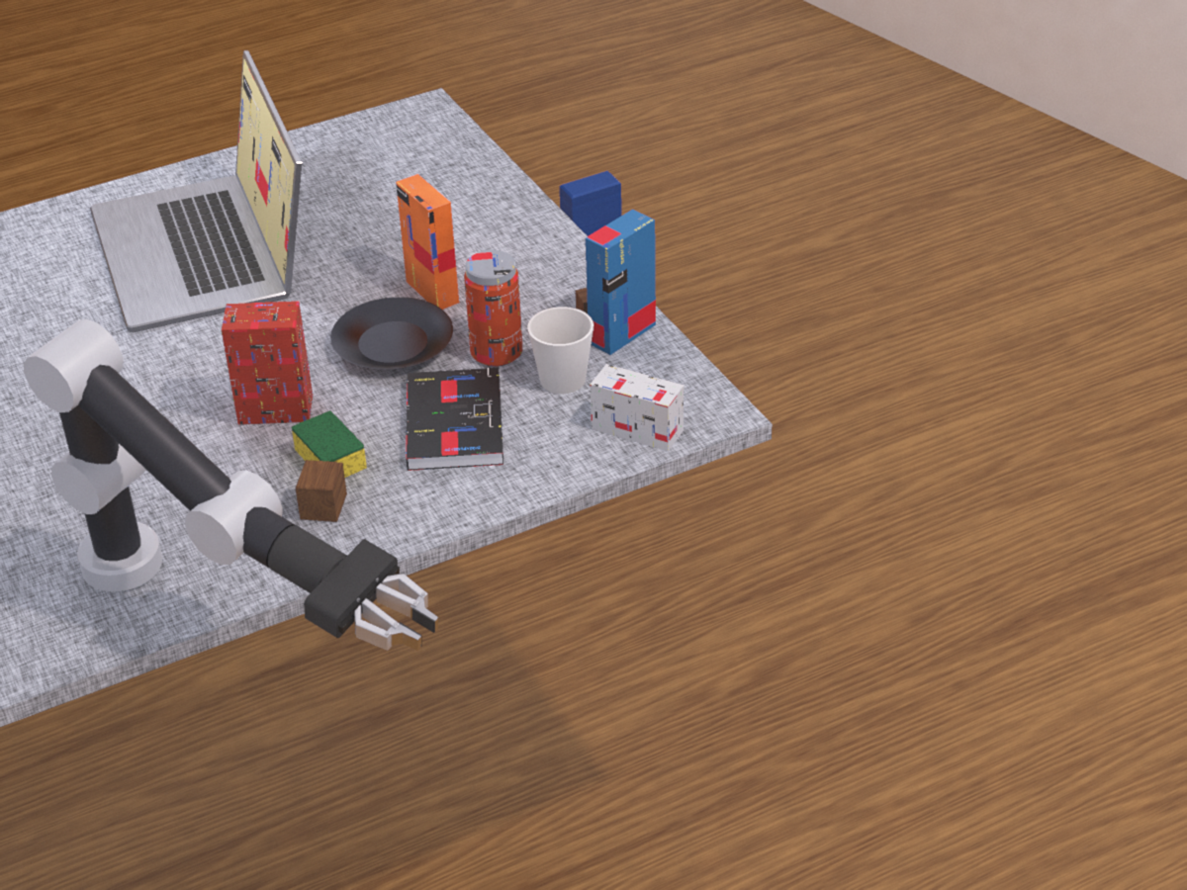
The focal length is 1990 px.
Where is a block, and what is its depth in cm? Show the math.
Location: (320, 490)
Opposite edges: (318, 520), (323, 461)
Size in the image = sqrt((323 - 318)**2 + (520 - 461)**2) = 59 px
True size ~ 7.4 cm
Distance from the camera = focal length * true size / size in the image = 1990 * 7.4 / 59 = 249.6 cm
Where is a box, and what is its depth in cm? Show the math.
Location: (427, 241)
Opposite edges: (421, 177), (434, 303)
Size in the image = sqrt((434 - 421)**2 + (303 - 177)**2) = 127 px
True size ~ 18.1 cm
Distance from the camera = focal length * true size / size in the image = 1990 * 18.1 / 127 = 283.6 cm
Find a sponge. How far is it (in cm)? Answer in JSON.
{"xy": [329, 442], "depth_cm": 255.3}
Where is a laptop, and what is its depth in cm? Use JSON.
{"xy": [210, 228], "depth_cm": 299.7}
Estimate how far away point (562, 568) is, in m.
3.79
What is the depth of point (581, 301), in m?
2.80
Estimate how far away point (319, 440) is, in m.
2.56
